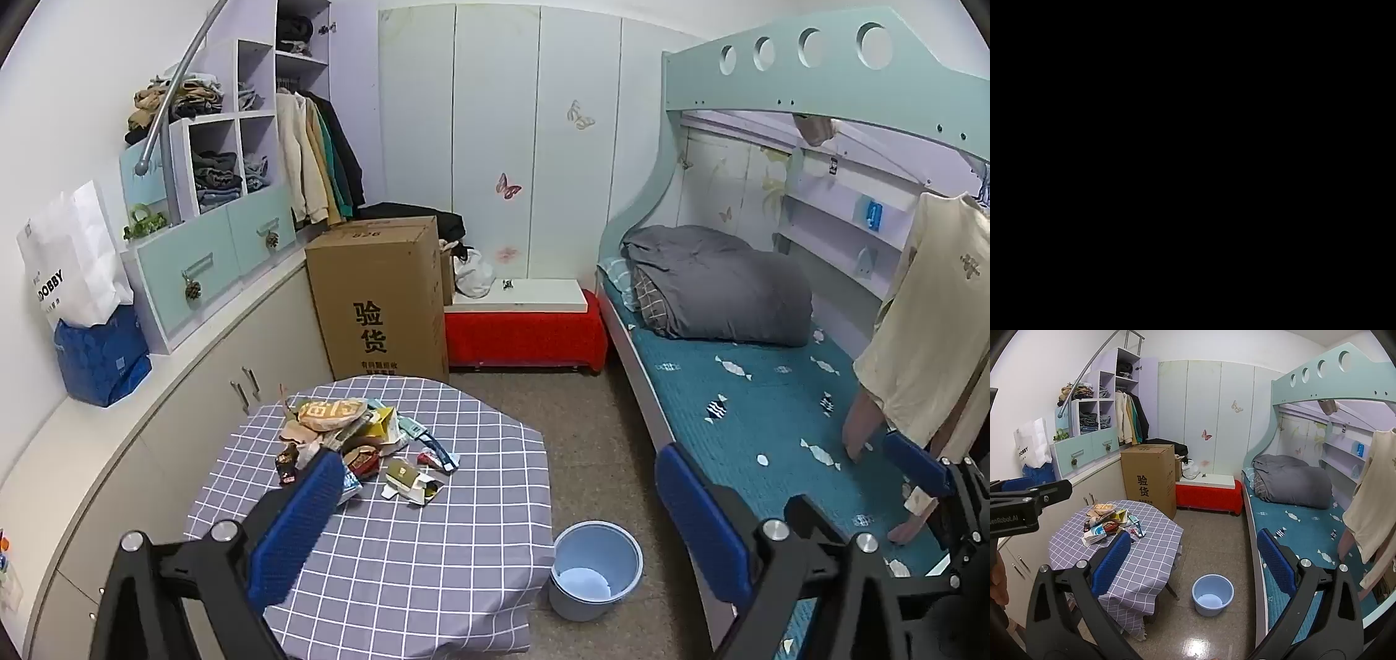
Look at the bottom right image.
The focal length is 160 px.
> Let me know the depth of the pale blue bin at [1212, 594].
0.93 m
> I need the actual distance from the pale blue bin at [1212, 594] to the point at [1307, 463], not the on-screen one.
1.96 m
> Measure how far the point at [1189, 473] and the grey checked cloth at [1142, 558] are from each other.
1.42 m
